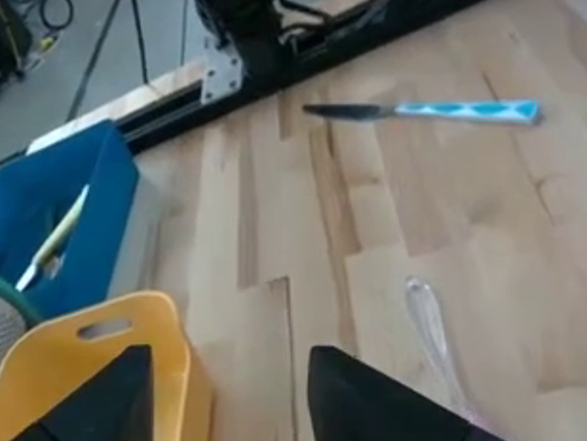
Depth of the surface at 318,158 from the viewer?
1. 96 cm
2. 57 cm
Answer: 2
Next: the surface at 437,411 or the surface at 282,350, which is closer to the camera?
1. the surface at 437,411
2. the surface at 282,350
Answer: 1
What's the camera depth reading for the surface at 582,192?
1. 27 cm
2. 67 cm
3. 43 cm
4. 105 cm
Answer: 3
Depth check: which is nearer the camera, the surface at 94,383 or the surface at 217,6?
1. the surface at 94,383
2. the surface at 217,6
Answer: 1
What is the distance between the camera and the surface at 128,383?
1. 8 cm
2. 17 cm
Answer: 1
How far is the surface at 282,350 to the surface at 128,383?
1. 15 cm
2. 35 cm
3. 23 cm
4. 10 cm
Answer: 2
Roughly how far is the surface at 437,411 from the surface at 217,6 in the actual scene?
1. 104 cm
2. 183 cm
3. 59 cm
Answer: 3
